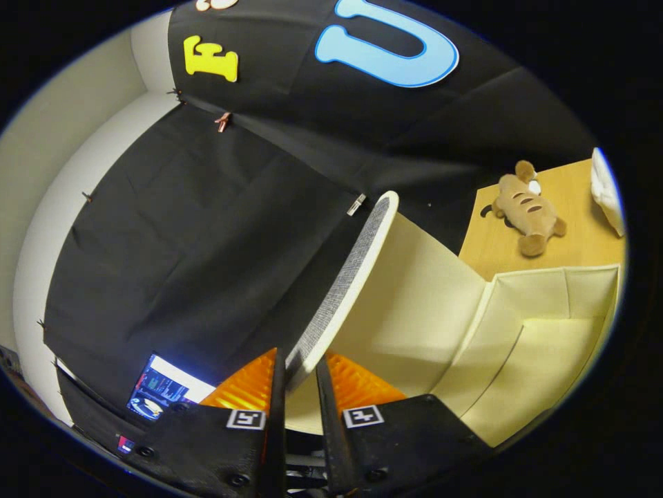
Q: How far from the camera would you say the black cloth wall @ (184, 243) is?
(A) 0.77 meters
(B) 1.46 meters
A: A
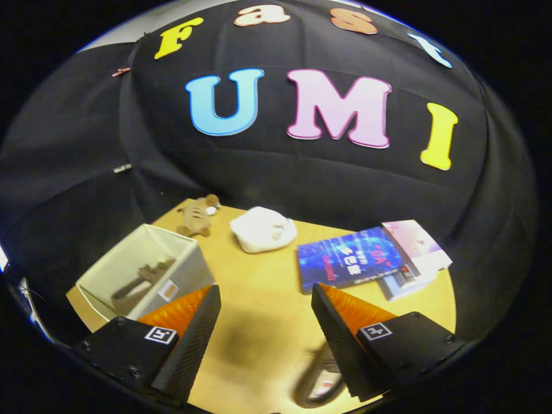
Q: How far from the camera would you say the plush toy @ (197, 215) is?
(A) 1.27 meters
(B) 0.64 meters
A: B
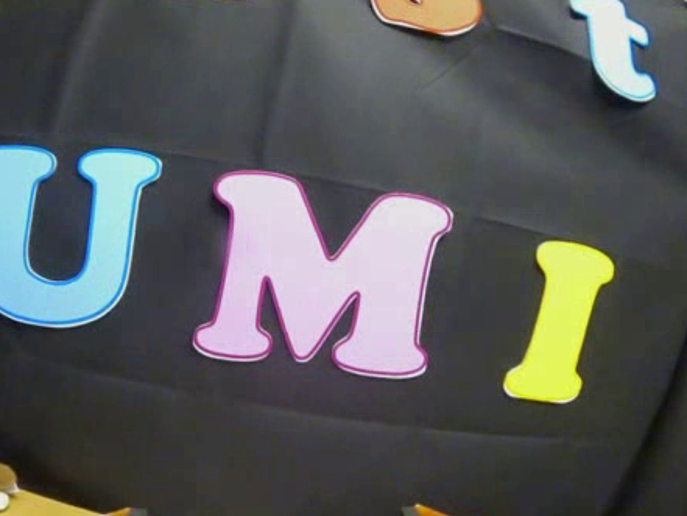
Q: How far from the camera would you say the surface at (517, 370) is?
(A) 0.13 meters
(B) 0.24 meters
(C) 0.44 meters
(D) 0.80 meters
A: D
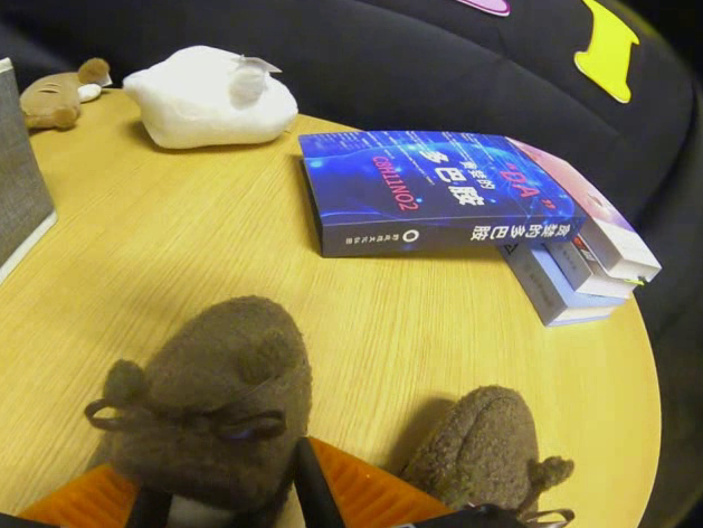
Q: How far from the camera would you say the wooden table @ (187, 231) is?
(A) 0.13 meters
(B) 0.27 meters
A: B
